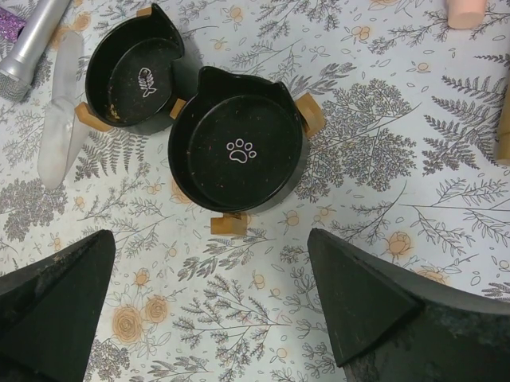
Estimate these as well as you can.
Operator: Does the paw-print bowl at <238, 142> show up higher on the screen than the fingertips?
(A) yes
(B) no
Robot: A
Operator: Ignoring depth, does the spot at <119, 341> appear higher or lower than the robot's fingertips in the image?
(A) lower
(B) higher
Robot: A
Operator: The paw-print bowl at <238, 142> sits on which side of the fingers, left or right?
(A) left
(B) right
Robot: B
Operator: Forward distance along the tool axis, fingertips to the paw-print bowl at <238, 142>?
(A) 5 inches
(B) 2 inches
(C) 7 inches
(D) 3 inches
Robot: C
